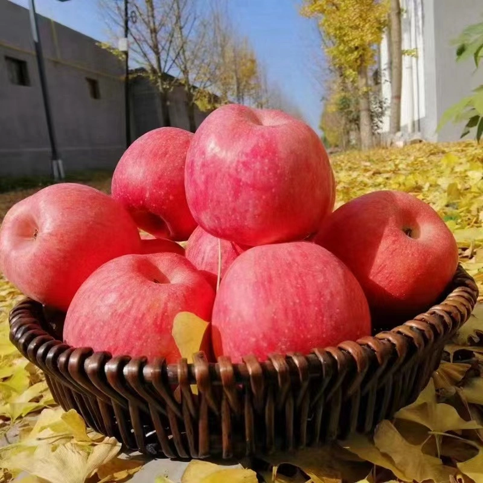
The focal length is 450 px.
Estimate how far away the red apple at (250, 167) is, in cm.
25.1
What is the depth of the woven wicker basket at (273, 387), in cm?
19.0
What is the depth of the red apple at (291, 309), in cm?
21.1
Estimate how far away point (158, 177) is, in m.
0.32
